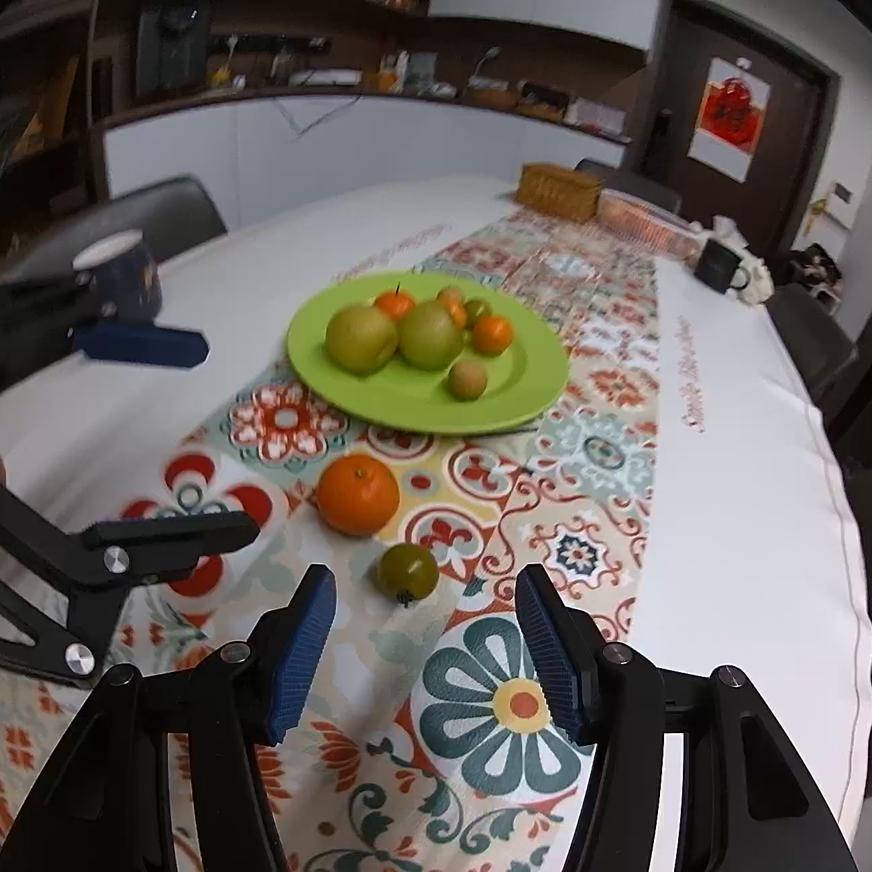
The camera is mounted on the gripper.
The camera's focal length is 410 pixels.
Q1. Scanning sideways across the image, starting from which edge, right or left, would the dark mug turn up sooner?
A1. left

Q2. Which is horizontally closer to the left edge of the image, the dark mug or the small green fruit near (408, 571)?
A2. the dark mug

